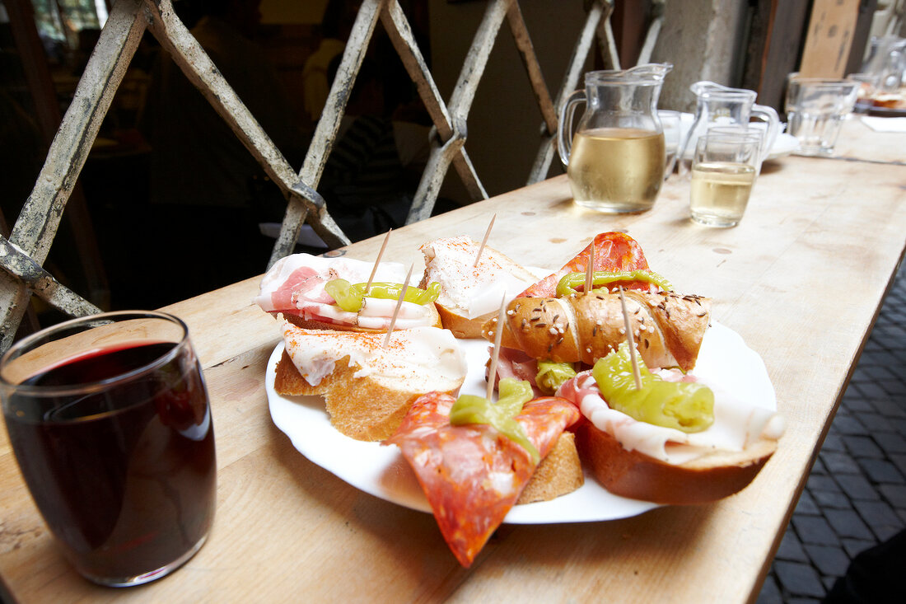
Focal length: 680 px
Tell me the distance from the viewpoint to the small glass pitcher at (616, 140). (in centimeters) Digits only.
73.7
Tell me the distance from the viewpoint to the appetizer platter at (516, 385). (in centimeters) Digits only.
35.8
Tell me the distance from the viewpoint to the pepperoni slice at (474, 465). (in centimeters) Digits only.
29.4
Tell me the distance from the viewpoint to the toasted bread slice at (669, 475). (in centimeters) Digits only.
29.2
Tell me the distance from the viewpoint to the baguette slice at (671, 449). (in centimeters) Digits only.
29.9
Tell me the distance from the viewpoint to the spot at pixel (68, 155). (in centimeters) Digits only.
57.8
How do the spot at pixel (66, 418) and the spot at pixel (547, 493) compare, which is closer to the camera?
spot at pixel (66, 418)
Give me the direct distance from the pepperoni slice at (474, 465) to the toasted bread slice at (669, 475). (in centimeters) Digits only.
8.3
